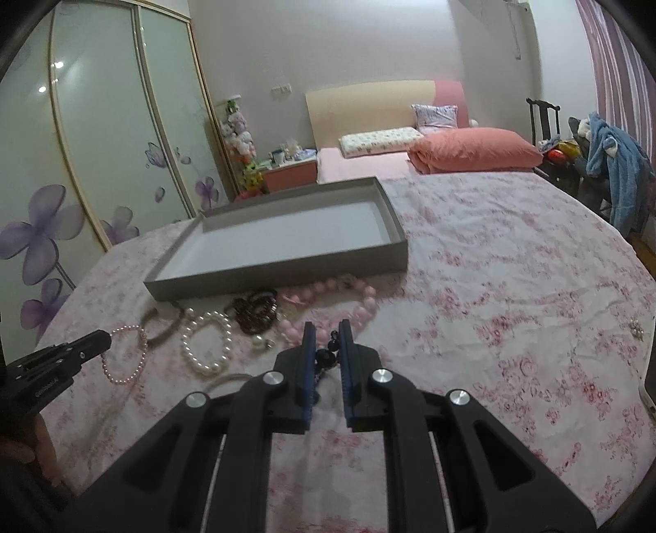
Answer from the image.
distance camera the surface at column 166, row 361 0.20 metres
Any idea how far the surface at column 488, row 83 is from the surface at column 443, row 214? 2.63 metres
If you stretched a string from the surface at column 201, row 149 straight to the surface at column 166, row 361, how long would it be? 2.05 metres
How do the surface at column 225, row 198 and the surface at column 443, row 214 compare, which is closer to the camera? the surface at column 443, row 214
